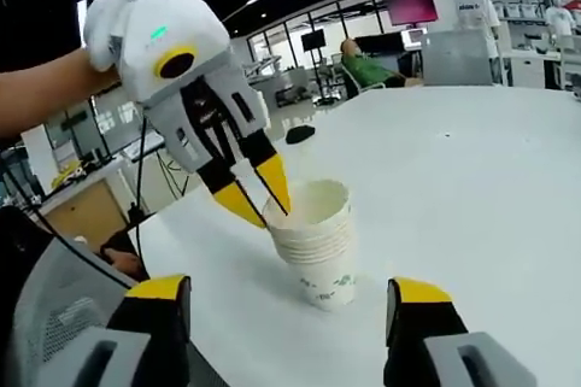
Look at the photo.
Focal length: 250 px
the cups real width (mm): 64
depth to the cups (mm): 180
